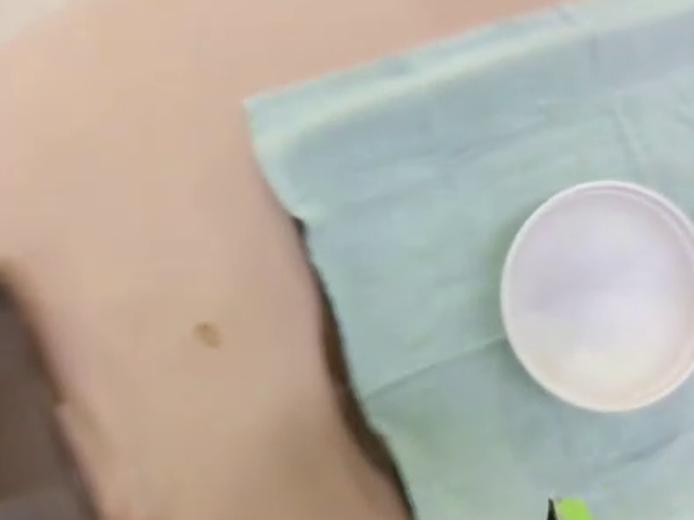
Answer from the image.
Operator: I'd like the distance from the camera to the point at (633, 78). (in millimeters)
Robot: 350
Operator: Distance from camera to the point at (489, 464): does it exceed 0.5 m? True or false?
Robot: false
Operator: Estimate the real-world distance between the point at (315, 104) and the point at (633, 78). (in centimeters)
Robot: 19.2
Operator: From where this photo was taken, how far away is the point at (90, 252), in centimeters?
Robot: 35.3
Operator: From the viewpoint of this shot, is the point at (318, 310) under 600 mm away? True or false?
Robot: true
